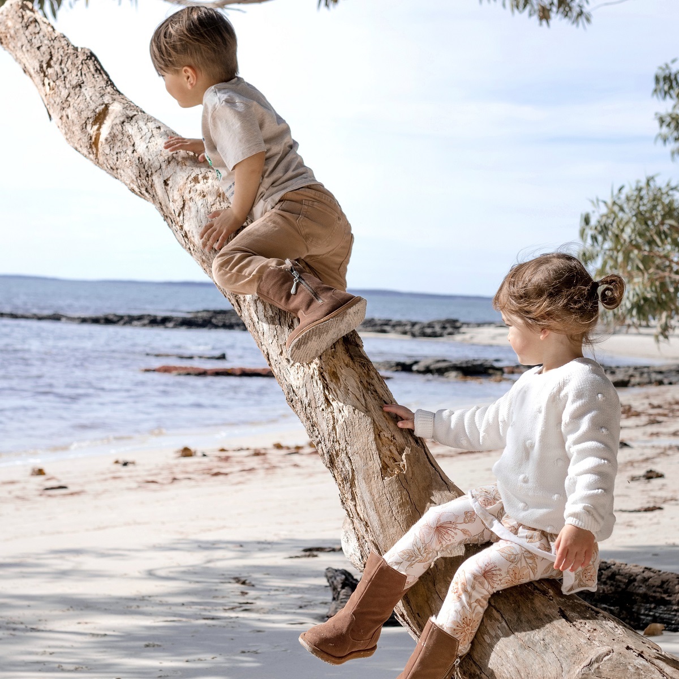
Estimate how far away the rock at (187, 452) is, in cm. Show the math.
Edges: (176, 452), (195, 451)
True size ≈ 25.1 cm
Apparent size = √((195 − 176)² + (452 − 451)²) = 19 px
Focal length ≈ 710 px
Distance = focal length × true size / apparent size = 710 × 25.1 / 19 = 937.9 cm
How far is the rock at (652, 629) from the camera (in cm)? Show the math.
Edges: (643, 630), (665, 628)
True size ≈ 10.2 cm
Apparent size = √((665 − 643)² + (630 − 628)²) = 22 px
Distance = focal length × true size / apparent size = 710 × 10.2 / 22 = 329.2 cm
